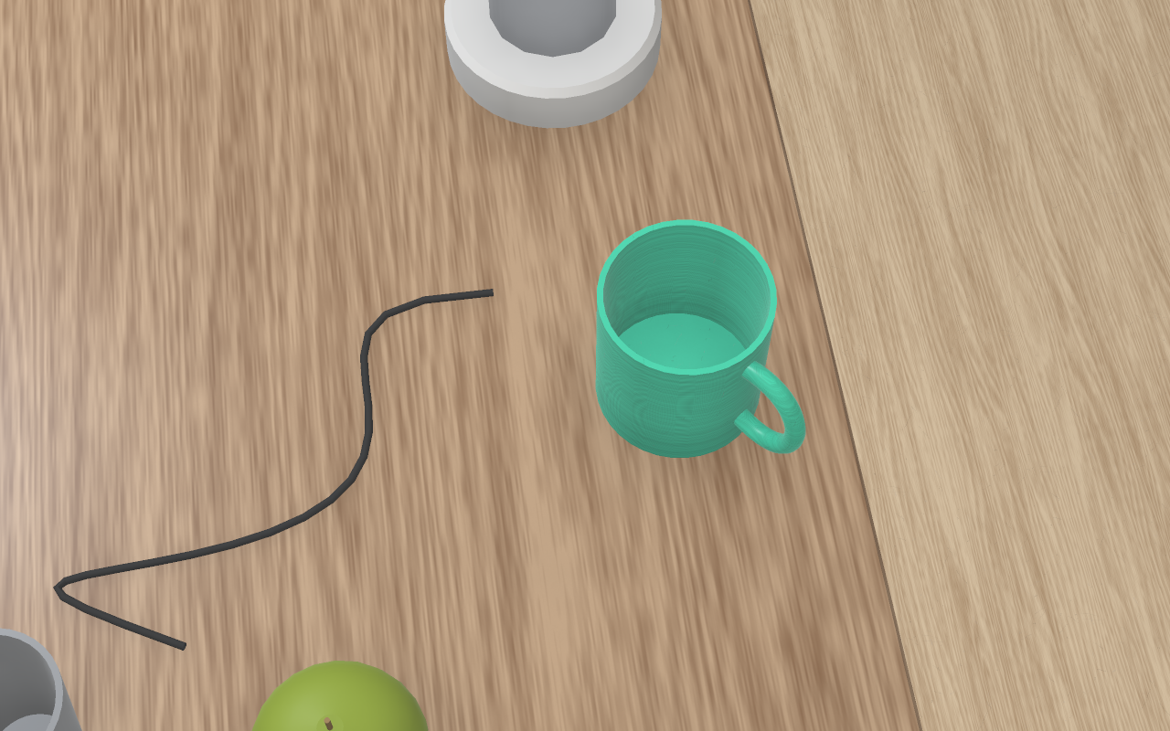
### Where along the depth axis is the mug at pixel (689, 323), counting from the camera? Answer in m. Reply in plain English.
Along the camera's viewing axis, the mug at pixel (689, 323) is 0.9 m out.

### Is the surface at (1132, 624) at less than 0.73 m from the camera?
No

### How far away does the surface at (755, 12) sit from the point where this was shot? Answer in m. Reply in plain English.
The camera's distance to the surface at (755, 12) comes out to 2.0 m.

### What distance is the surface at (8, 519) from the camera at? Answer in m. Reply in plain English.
In camera coordinates, the surface at (8, 519) has a depth of 0.9 m.

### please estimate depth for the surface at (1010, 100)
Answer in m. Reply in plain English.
The z-distance from the camera to the surface at (1010, 100) is 2.0 m.

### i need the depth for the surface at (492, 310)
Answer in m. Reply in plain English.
The camera is separated from the surface at (492, 310) by 0.9 m.

